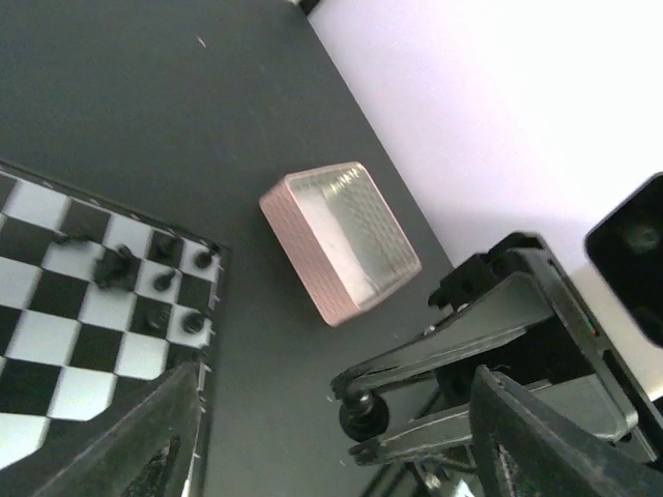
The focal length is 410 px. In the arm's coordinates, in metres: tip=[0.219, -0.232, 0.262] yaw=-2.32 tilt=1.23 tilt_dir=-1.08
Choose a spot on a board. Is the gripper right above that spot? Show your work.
Board: pixel (81, 344)
Where the gripper would land: (59, 486)
Gap right in the image ≈ -0.022 m (measured parallel to the ground, though from here the point appears right of the landing spot)
Gap up in the image ≈ 0.081 m
Image right, in the arm's axes = (cos(yaw), sin(yaw)) = (cos(-2.32), sin(-2.32)) = (-0.681, -0.732)
Image up, in the arm's axes = (-sin(yaw), cos(yaw)) = (0.732, -0.681)
Move = gap right · image right + gap up · image up = -0.022 · (-0.681, -0.732) + 0.081 · (0.732, -0.681) = (0.074, -0.039) m
Goal = tip + move = (0.219, -0.232) + (0.074, -0.039) = (0.293, -0.271) m
Distance to move = √(0.074² + (-0.039)²) = 0.084 m
Lined up (within 0.02 m)? 0.084 ≥ 0.02, so no
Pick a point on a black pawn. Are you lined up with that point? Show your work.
Black pawn: pixel (162, 282)
Where the gripper would land: (59, 486)
Gap right in the image ≈ 0.015 m
Gap up in the image ≈ 0.144 m
Image right, in the arm's axes = (cos(yaw), sin(yaw)) = (cos(-2.32), sin(-2.32)) = (-0.681, -0.732)
Image up, in the arm's axes = (-sin(yaw), cos(yaw)) = (0.732, -0.681)
Move = gap right · image right + gap up · image up = 0.015 · (-0.681, -0.732) + 0.144 · (0.732, -0.681) = (0.095, -0.109) m
Goal = tip + move = (0.219, -0.232) + (0.095, -0.109) = (0.314, -0.341) m
Distance to move = √(0.095² + (-0.109)²) = 0.145 m
Lined up (within 0.02 m)? 0.145 ≥ 0.02, so no
